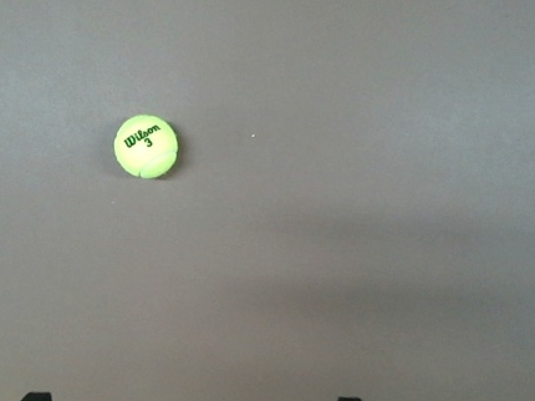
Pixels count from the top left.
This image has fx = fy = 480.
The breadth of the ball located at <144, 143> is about 7 centimeters.
